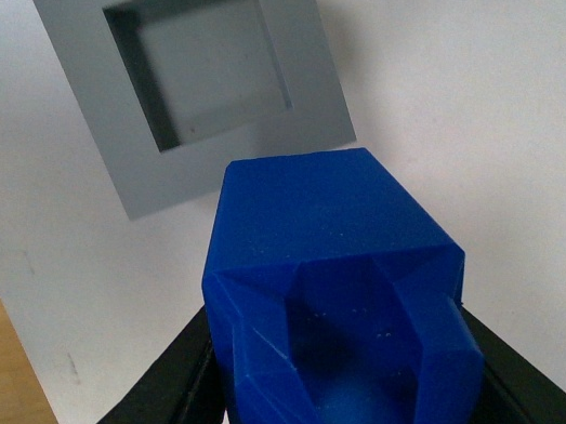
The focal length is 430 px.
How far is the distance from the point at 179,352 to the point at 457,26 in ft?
0.786

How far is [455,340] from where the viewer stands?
0.062m

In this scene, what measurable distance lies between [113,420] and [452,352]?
0.050 m

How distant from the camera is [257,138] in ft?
0.501

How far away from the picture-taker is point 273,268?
0.070 meters

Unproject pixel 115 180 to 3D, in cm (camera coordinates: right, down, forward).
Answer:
(-5.8, -1.1, 15.0)

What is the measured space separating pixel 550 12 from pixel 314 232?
0.256 metres

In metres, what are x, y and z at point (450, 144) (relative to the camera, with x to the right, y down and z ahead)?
(0.099, -0.040, 0.254)

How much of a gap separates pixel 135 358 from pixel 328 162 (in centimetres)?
19.0

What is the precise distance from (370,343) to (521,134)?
239mm

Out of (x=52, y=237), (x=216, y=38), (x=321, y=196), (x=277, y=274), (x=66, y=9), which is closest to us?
(x=277, y=274)

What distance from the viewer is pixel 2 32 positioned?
207 mm

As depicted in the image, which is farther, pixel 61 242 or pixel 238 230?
pixel 61 242

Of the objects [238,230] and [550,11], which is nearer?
[238,230]

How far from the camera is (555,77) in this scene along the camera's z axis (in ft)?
0.841

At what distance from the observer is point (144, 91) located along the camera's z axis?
15.4 cm

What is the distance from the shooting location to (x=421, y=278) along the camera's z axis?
0.070m

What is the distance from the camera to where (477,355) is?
61 mm

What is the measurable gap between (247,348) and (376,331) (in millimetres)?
22

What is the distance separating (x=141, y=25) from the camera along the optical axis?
0.150 metres

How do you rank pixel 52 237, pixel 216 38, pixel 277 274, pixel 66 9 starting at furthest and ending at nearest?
pixel 52 237 > pixel 216 38 > pixel 66 9 > pixel 277 274

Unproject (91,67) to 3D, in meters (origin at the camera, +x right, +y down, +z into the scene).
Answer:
(-0.063, -0.048, 0.141)

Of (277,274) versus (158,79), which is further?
(158,79)
